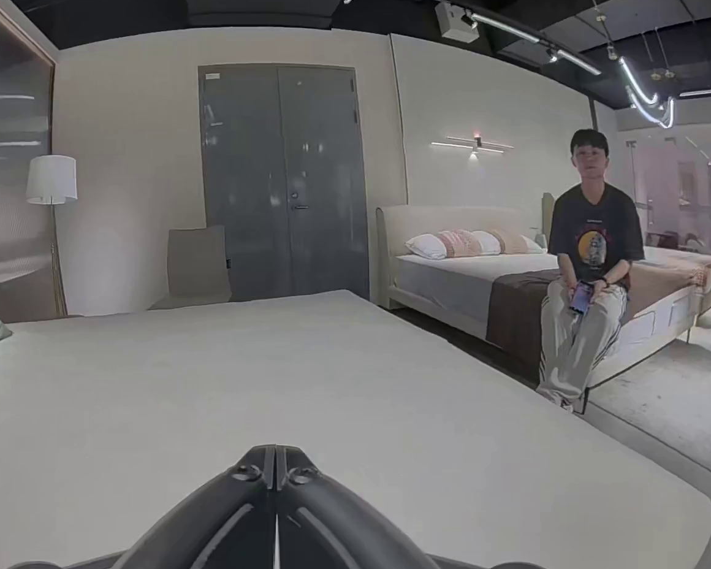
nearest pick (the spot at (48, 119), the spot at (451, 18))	The spot at (48, 119)
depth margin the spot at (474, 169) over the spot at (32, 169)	6.8 ft
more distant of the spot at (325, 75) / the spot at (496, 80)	The spot at (496, 80)
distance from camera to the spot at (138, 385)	1.9 ft
